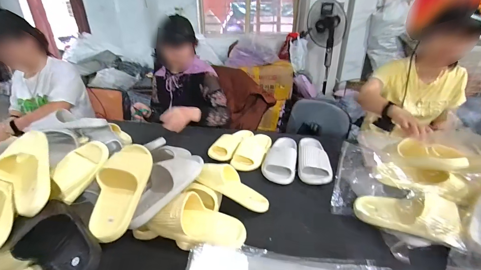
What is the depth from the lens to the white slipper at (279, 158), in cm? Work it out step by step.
Edges: (282, 137), (282, 184)
Actual size across the line of sight ~ 17.7 cm
Apparent size = 184 - 137 = 47 px
Focal length ~ 240 px
Distance from the camera = focal length * actual size / apparent size = 240 * 17.7 / 47 = 90.4 cm
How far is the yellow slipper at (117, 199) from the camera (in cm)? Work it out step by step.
Edges: (140, 144), (99, 241)
Actual size across the line of sight ~ 25.0 cm
Apparent size = sqrt((140 - 99)**2 + (241 - 144)**2) = 105 px
Distance from the camera = focal length * actual size / apparent size = 240 * 25.0 / 105 = 57.1 cm
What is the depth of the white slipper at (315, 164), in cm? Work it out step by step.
Edges: (314, 138), (314, 185)
Actual size across the line of sight ~ 16.7 cm
Apparent size = 185 - 138 = 47 px
Distance from the camera = focal length * actual size / apparent size = 240 * 16.7 / 47 = 85.3 cm
